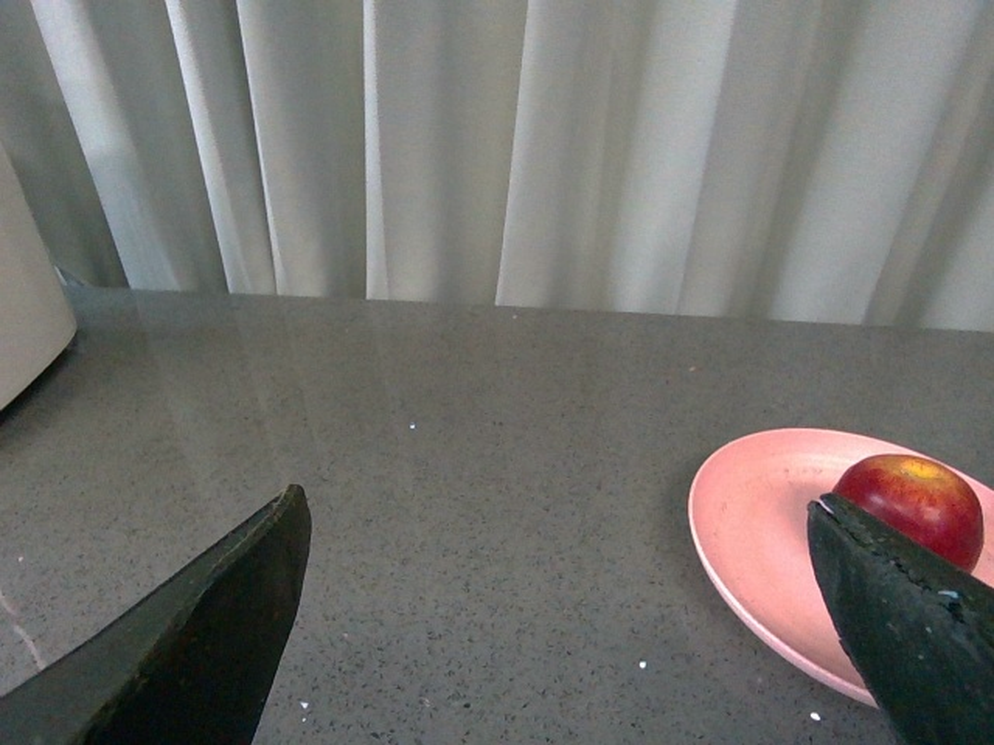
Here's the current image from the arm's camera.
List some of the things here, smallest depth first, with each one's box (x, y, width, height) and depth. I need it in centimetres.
red apple: [832, 453, 153, 118], 34.8 cm
pink plate: [688, 428, 306, 277], 44.1 cm
white curtain: [0, 0, 994, 331], 61.9 cm

